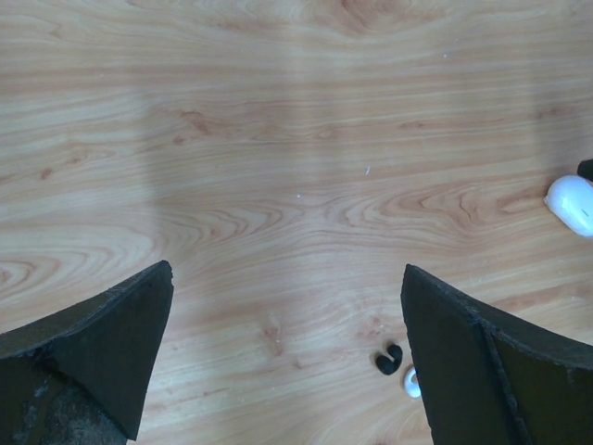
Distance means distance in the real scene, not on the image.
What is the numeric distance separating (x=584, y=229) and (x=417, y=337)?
13.38 inches

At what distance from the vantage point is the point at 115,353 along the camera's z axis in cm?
10.0

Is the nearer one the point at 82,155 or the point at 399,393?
the point at 82,155

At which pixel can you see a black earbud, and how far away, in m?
(390, 358), 0.353 m

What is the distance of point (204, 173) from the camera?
30.9cm

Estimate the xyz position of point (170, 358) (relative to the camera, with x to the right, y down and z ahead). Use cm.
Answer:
(-9.8, 10.6, 30.8)

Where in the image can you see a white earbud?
(410, 381)

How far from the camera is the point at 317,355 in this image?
33.7 cm

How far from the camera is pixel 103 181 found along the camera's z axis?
0.957 ft

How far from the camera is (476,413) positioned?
9.1 cm

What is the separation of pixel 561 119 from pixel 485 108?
8.7 centimetres

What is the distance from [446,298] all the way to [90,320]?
3.54 inches

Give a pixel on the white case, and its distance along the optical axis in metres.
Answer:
[578,205], 0.370 metres

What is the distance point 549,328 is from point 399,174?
22.2 cm

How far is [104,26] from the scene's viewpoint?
0.288 meters

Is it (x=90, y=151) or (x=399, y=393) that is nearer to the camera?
(x=90, y=151)

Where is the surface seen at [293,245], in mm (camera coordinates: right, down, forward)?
(-3, 19, 329)

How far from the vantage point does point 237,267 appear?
318 mm

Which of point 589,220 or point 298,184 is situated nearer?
point 298,184

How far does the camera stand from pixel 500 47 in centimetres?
37.1
